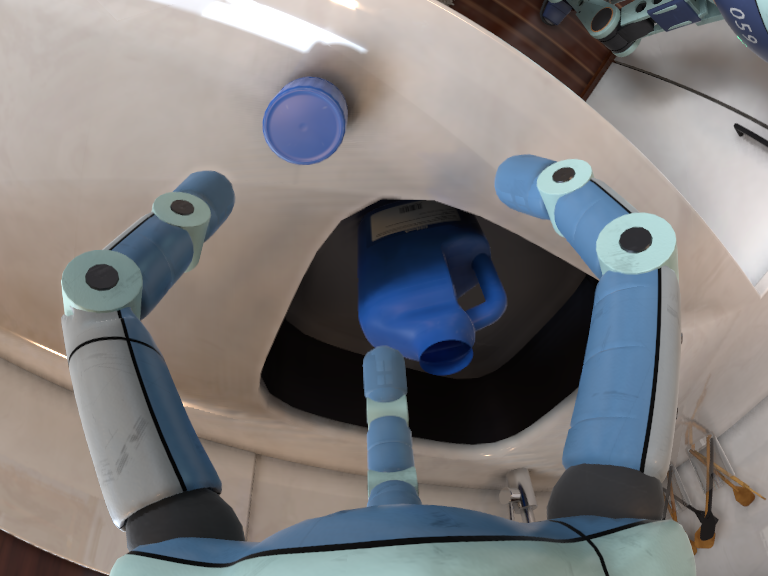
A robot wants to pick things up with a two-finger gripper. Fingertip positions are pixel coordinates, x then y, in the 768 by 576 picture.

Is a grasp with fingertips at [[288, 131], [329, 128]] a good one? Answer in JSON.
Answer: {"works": false, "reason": "too_narrow"}

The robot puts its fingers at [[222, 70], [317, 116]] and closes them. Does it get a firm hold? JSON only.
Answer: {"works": false, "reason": "finger_hits_object"}

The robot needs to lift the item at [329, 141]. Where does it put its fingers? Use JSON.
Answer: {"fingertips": [[260, 95], [356, 136]]}

